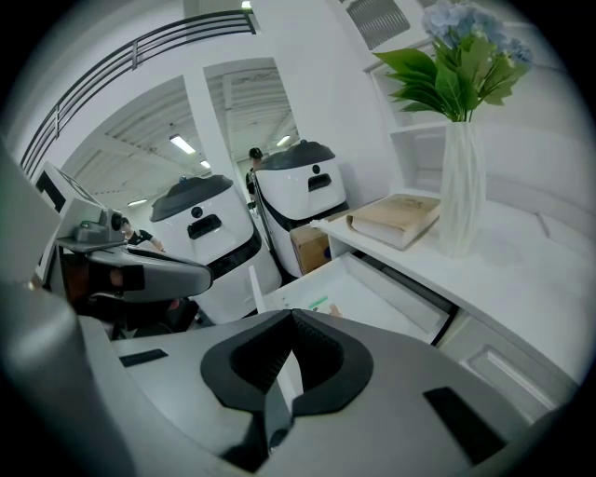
What's the camera depth reading for the drawer at 392,303?
=> About 12.4 in
Could you estimate how far pixel 306,153 is from the camera?
=> About 27.5 in
Distance of pixel 250,245 from camera < 70 in? True or false?
=> True
What's the camera depth reading for pixel 278,115?
=> About 114.9 in
What's the range from the camera to pixel 240,221?
=> About 28.5 in
checking depth order, pixel 280,260 or pixel 416,190 nearer the camera?
=> Pixel 416,190
Give me the range from the camera to pixel 339,242.
=> About 17.8 in
